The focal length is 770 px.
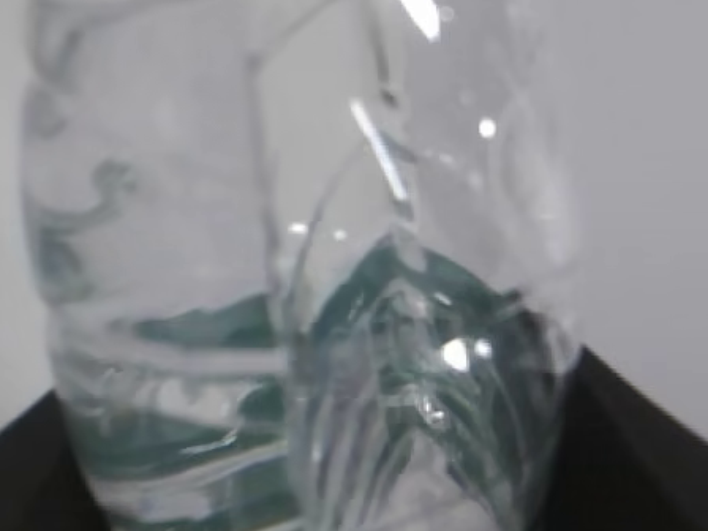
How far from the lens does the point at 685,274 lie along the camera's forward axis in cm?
35.1

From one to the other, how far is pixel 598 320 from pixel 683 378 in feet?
0.14

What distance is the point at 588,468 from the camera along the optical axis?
0.299ft

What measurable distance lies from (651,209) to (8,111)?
268 millimetres

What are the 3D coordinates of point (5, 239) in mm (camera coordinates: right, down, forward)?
(-119, -9, 265)

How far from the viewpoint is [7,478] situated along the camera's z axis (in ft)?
0.26

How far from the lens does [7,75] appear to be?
260 millimetres

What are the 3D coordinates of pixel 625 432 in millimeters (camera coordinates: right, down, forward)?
(29, 18, 86)

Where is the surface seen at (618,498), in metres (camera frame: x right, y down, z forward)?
(0.027, 0.024, 0.083)

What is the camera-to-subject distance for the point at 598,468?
88mm

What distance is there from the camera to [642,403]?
9.4 centimetres

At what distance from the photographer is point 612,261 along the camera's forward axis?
0.35 metres

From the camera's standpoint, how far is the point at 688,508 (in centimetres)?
7.3

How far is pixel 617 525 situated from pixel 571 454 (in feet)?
0.04

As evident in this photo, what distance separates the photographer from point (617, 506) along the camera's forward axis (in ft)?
0.27
